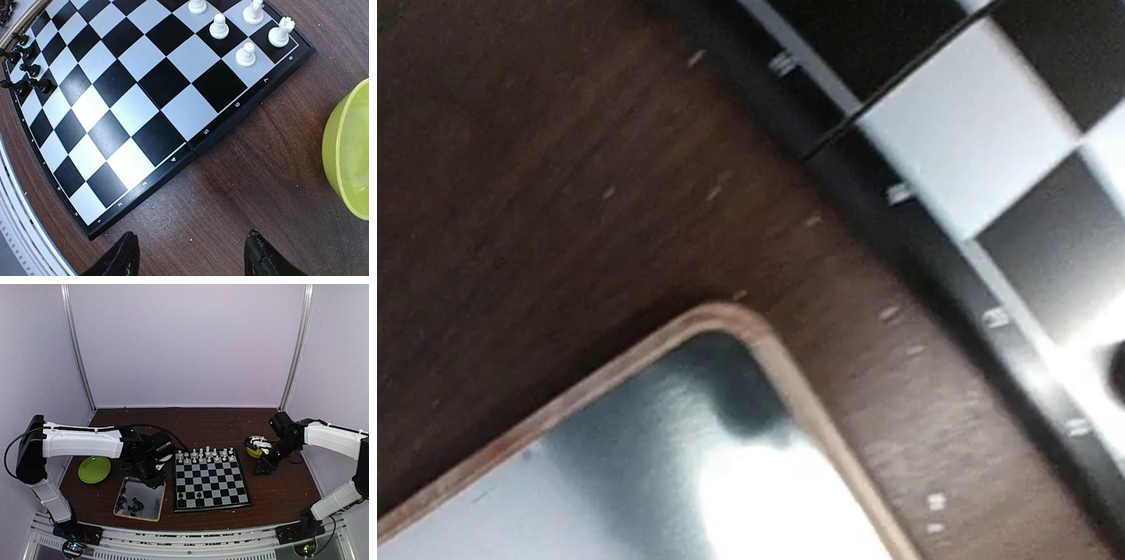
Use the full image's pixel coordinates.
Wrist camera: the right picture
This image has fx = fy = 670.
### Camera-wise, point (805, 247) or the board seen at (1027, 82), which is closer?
board seen at (1027, 82)

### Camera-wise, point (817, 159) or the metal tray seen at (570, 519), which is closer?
point (817, 159)

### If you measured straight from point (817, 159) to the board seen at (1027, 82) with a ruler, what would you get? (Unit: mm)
45

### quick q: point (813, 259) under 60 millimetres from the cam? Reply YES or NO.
NO.

